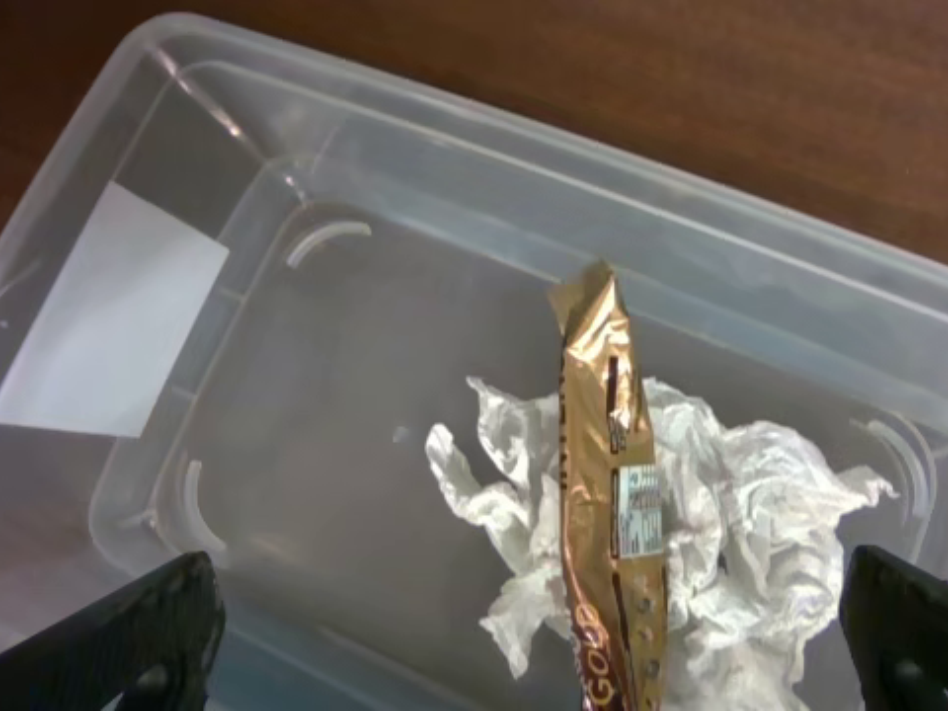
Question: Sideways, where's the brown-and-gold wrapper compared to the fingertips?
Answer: Right by 0.025 metres.

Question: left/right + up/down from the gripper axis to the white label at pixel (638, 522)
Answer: Right by 0.035 metres, down by 0.072 metres.

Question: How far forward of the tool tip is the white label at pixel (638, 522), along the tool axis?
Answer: Roughly 0.098 metres.

